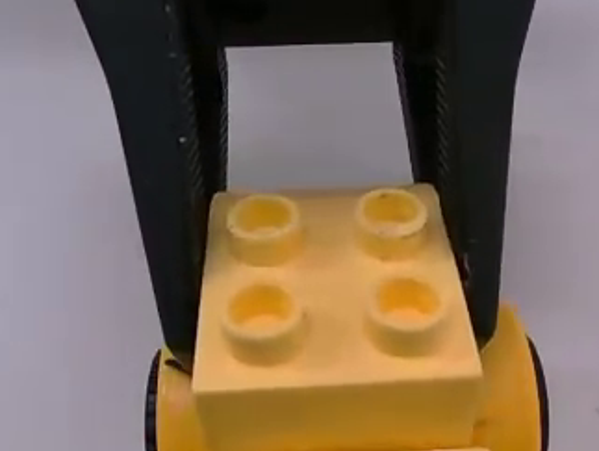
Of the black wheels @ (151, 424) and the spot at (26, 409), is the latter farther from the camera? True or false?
true
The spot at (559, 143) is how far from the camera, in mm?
Roughly 202 mm from the viewpoint.
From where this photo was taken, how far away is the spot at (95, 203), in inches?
About 7.4 in from the camera.
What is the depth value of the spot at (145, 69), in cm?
The camera is 9.0 cm from the spot at (145, 69).
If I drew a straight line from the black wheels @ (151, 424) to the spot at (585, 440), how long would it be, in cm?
I'd say 7.6 cm.
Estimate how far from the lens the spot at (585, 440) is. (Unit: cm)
I'd estimate 12.4 cm.
